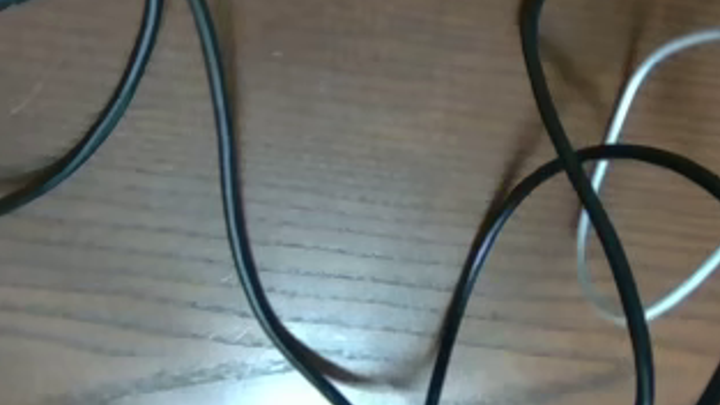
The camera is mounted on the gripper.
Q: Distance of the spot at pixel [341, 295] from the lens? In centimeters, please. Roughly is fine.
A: 25
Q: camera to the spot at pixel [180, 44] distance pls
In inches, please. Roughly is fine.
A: 9
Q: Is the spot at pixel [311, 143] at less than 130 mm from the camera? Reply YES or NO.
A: NO
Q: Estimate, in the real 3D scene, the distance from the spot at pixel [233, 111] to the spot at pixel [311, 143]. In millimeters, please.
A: 24
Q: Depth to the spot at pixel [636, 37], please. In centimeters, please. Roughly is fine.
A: 23
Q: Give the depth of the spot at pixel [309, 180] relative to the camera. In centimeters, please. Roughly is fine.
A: 24
